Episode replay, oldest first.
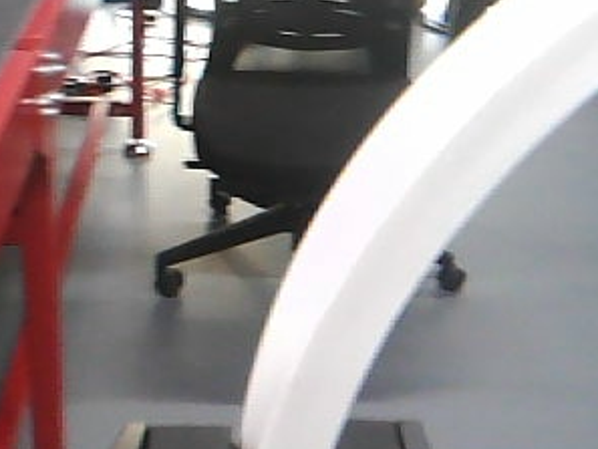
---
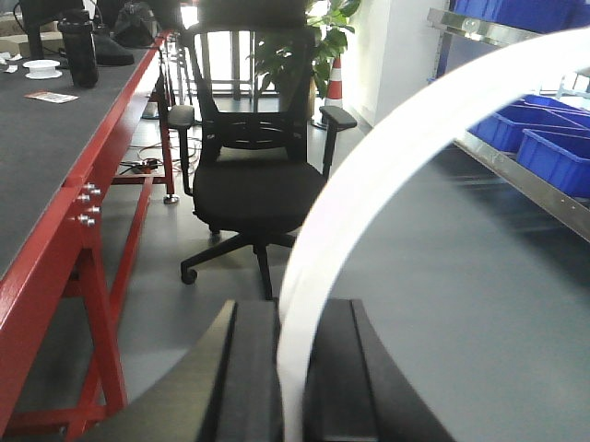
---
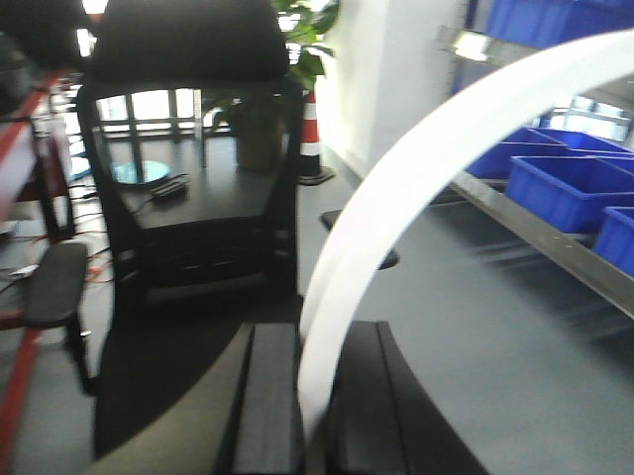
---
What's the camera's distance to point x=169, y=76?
1.005 meters.
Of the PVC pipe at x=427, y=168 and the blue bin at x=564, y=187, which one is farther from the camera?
The blue bin is farther.
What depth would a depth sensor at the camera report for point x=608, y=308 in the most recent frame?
The depth is 1.851 meters.
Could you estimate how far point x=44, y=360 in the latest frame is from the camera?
Close to 1.493 meters.
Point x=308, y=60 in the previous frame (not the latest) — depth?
1.748 meters or so.
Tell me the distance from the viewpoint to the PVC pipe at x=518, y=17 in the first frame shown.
I'd say 0.088 meters.
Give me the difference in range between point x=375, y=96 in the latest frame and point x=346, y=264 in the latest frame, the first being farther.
By about 2.140 meters.
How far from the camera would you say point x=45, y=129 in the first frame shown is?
Roughly 1.078 meters.
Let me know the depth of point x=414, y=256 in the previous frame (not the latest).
Roughly 1.976 meters.
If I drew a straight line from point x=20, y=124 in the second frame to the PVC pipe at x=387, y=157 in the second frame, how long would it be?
About 1.164 meters, straight-line.
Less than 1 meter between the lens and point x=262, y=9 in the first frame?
no
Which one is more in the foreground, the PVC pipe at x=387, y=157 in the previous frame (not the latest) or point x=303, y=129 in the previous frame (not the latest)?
Going with the PVC pipe at x=387, y=157 in the previous frame (not the latest).
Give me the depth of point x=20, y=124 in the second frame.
1.053 meters from the camera.
